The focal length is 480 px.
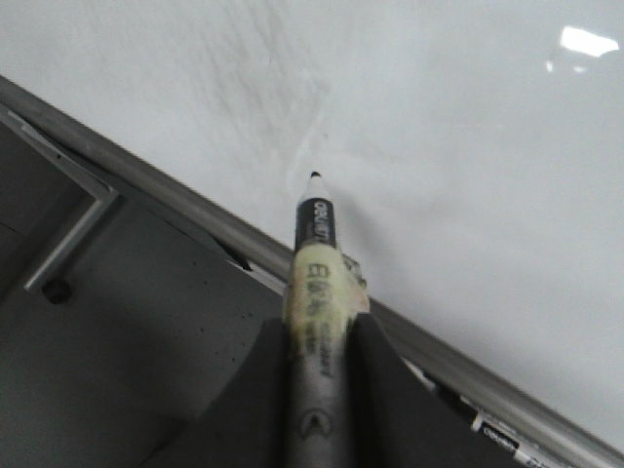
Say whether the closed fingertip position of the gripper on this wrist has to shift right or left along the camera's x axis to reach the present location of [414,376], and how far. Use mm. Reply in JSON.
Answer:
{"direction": "right", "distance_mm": 17}

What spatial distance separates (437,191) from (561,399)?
0.11 metres

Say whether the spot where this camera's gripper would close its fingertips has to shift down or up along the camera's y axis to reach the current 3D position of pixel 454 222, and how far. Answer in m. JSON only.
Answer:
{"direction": "up", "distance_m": 0.032}

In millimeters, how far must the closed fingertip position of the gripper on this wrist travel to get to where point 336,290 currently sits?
17

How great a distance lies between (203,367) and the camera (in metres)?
1.11

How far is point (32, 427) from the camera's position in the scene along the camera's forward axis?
111.4 cm

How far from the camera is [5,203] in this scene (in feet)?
3.71

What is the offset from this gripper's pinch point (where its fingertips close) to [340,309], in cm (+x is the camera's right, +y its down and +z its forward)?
(0.5, -1.1, 0.1)

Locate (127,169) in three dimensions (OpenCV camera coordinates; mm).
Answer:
(-123, -36, 312)

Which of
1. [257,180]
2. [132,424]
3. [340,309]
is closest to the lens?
[340,309]

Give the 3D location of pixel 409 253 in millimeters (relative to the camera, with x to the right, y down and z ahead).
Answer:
(44, 14, 226)

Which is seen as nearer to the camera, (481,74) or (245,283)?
(481,74)

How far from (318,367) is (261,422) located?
0.03 m

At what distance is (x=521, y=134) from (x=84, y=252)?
131.5 centimetres

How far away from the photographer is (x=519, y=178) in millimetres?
187

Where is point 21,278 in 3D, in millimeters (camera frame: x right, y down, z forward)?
(-782, 145, 1281)

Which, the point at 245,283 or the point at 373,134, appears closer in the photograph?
the point at 373,134

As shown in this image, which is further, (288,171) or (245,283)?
(245,283)

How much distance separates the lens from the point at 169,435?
1.05 m

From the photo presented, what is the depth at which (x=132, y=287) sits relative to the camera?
1226 millimetres

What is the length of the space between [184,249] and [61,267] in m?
0.34

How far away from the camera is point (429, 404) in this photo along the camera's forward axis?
0.255 ft

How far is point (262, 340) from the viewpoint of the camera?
102 millimetres

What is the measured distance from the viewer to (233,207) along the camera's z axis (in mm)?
278

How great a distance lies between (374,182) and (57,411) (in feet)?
3.91

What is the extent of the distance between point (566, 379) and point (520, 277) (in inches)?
1.98

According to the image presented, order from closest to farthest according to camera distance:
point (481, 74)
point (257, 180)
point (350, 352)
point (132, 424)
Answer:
point (350, 352), point (481, 74), point (257, 180), point (132, 424)
